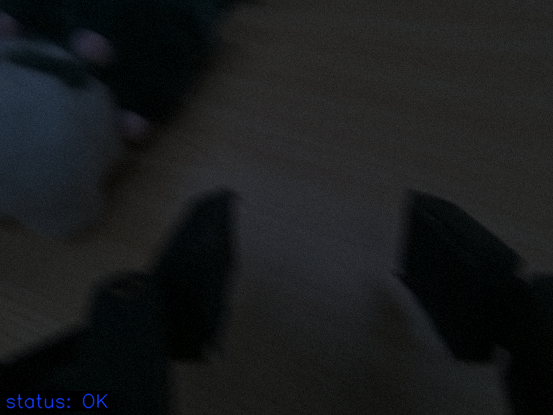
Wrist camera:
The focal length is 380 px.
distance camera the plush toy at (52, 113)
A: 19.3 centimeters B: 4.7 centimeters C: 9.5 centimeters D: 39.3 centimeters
C: 9.5 centimeters
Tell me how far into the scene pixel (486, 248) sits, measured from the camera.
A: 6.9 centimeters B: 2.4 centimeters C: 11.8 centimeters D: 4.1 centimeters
A: 6.9 centimeters
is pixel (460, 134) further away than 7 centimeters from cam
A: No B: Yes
B: Yes
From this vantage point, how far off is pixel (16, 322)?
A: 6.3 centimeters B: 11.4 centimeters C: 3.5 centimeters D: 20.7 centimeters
B: 11.4 centimeters
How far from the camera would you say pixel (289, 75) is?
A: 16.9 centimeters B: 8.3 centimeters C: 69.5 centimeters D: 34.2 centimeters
A: 16.9 centimeters
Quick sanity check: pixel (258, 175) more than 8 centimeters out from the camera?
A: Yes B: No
A: Yes
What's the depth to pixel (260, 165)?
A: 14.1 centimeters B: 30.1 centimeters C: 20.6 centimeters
A: 14.1 centimeters
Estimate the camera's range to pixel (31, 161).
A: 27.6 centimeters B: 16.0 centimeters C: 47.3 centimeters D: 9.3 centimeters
D: 9.3 centimeters
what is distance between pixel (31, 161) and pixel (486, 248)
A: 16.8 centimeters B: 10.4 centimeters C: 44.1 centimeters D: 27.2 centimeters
B: 10.4 centimeters
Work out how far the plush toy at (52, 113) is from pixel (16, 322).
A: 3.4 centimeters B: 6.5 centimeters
B: 6.5 centimeters
